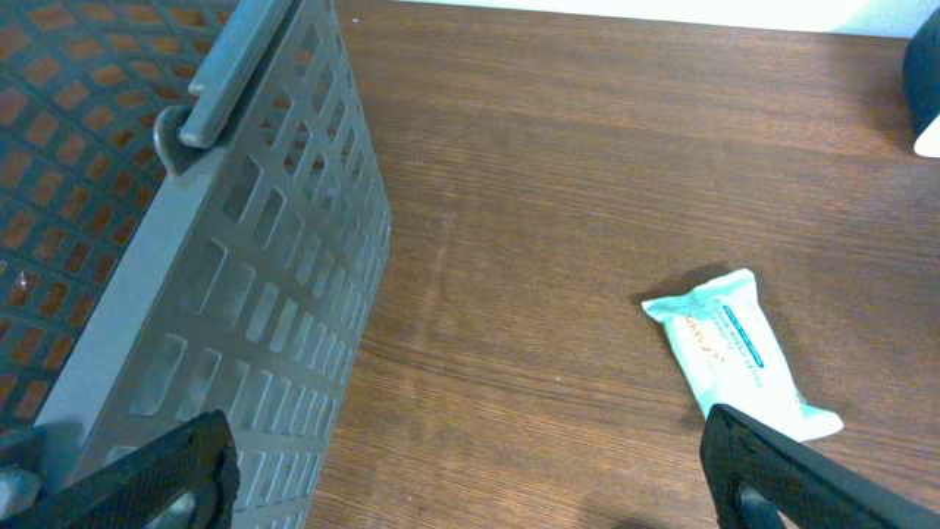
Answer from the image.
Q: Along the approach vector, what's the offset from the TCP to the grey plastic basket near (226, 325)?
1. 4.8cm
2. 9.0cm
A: 2
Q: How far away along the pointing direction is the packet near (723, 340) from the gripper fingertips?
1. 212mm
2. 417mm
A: 1
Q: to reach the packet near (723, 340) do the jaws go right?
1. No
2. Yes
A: 2
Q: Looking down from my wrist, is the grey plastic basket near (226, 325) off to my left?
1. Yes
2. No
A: 1
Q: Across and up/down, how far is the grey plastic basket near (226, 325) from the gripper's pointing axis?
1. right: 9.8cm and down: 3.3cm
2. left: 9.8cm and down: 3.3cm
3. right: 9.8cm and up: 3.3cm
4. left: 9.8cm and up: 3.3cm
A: 2
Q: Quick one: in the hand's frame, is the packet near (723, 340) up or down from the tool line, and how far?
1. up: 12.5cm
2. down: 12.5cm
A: 2
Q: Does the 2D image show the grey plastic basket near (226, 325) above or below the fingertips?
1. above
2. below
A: 1
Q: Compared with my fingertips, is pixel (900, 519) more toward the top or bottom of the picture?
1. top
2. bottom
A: 2
